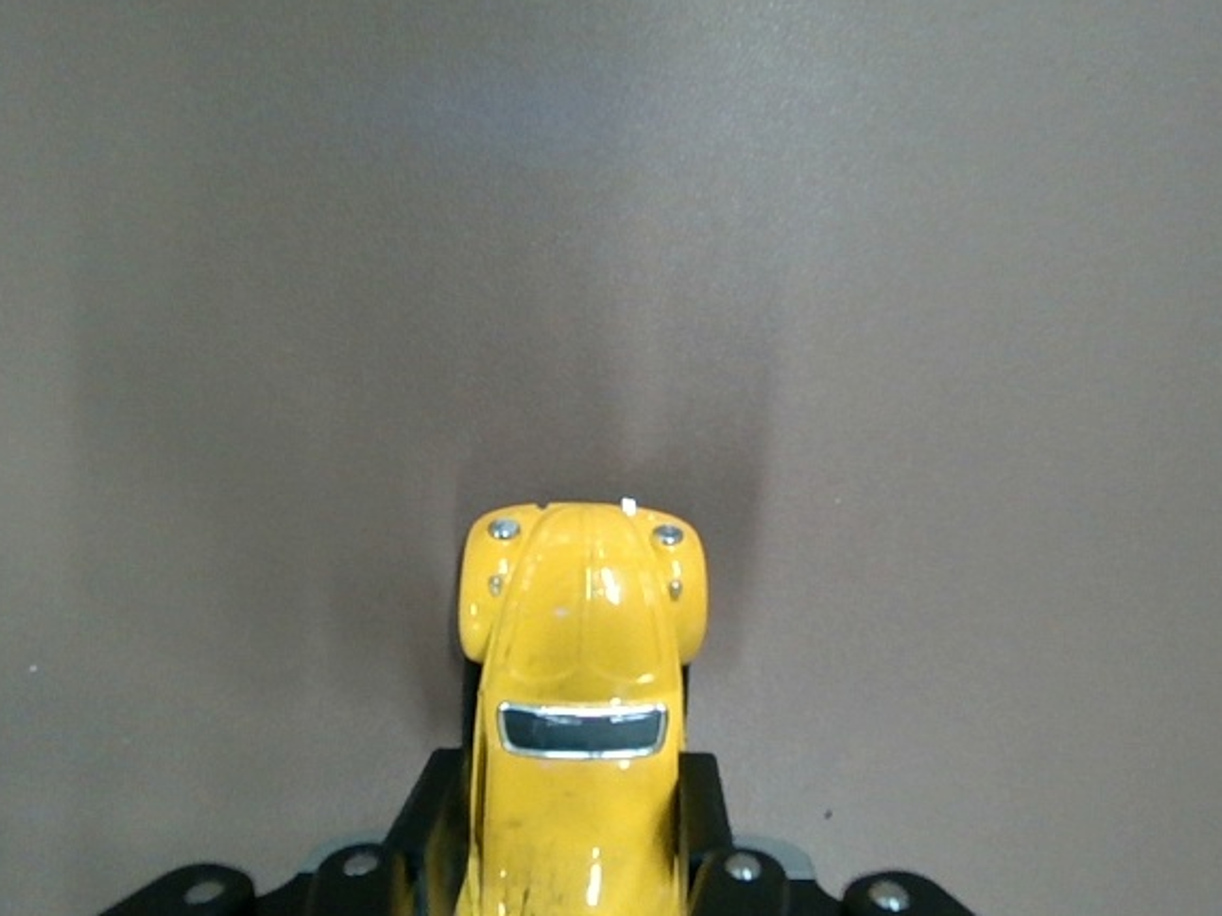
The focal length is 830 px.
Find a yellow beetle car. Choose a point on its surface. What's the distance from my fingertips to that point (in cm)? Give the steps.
Where the fingertips would meet: at (577, 799), depth ≈ 16.4 cm
Yellow beetle car: at (581, 596), depth ≈ 14.0 cm
Forward = object depth − fingertip depth = 14.0 − 16.4 = -2.4 cm
Right of the fingertips ≈ 0.2 cm
Down from the fingertips ≈ -4.3 cm
Total distance = √(forward² + right² + down²) = √((-2.4)² + 0.2² + (-4.3)²) = 4.9 cm
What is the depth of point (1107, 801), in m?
0.18
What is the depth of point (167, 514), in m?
0.17
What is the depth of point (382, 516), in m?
0.17
